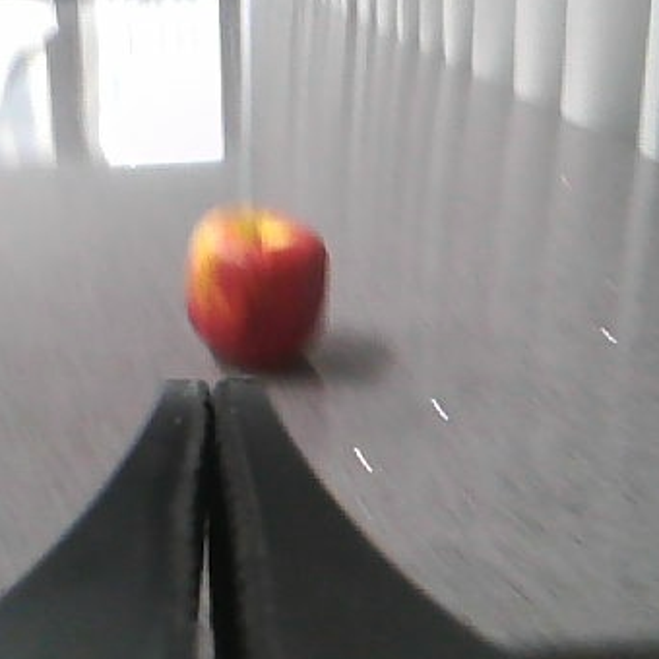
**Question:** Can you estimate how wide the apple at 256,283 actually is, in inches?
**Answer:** Maybe 2.7in.

